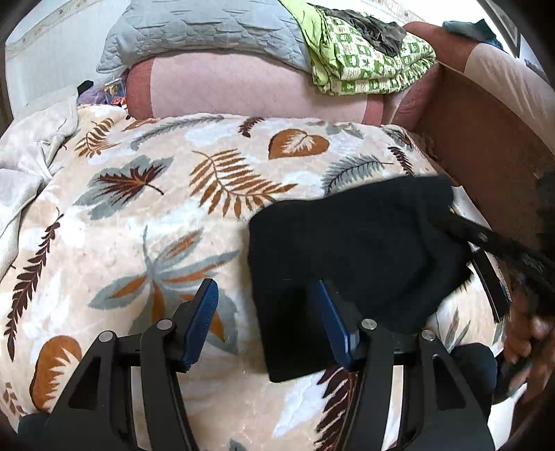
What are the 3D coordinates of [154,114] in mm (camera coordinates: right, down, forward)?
(-303, -305, 465)

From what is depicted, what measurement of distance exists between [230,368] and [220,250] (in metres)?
0.126

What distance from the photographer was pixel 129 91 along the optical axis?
0.415 meters

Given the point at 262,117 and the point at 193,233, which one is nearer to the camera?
the point at 193,233

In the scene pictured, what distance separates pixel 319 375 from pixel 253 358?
0.208 feet

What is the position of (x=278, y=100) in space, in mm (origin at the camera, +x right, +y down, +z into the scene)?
(32, -339, 504)

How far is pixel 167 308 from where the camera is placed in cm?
18.0

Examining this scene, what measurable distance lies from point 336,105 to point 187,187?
495mm

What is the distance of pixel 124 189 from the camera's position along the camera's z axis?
0.863ft

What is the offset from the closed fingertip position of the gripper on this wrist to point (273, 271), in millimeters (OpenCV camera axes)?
(6, 3, 50)

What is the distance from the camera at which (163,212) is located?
253 millimetres

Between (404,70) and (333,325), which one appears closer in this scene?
(333,325)

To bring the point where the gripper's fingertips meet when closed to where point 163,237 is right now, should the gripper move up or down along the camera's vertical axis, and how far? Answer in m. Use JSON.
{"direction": "up", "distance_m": 0.022}

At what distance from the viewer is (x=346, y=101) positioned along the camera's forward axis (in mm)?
520

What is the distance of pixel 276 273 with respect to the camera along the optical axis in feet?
0.584

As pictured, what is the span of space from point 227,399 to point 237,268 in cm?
13.3

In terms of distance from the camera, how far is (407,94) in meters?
0.504

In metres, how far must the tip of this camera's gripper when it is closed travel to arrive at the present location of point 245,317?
0.079

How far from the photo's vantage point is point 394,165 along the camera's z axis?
0.414m

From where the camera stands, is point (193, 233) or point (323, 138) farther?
point (323, 138)

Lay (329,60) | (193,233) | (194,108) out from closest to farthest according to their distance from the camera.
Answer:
(193,233) → (329,60) → (194,108)

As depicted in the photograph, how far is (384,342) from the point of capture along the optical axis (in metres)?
0.060

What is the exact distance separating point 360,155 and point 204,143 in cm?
32.3

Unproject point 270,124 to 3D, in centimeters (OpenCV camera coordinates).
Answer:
(0.9, -24.0, 46.1)

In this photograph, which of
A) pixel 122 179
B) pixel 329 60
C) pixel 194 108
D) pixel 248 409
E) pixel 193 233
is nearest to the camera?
pixel 248 409

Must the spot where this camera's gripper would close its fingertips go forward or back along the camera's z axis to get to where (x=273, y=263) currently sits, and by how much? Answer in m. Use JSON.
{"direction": "forward", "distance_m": 0.054}

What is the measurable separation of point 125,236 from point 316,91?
0.566 meters
